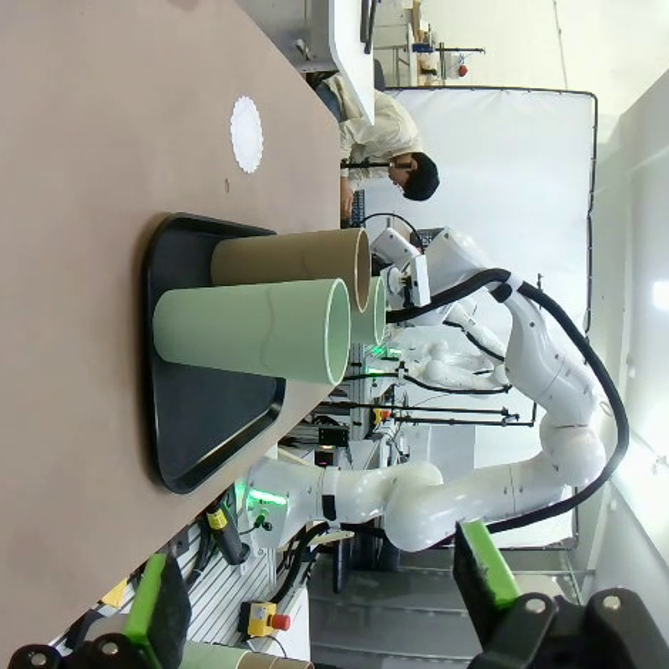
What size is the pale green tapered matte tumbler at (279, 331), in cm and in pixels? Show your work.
Real span ≈ 16.2 cm
Edge pixels: (154, 331), (349, 331)
Span in the image = 349 - 154 = 195 px
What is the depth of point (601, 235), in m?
3.46
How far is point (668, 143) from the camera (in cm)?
275.4
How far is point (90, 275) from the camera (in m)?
0.34
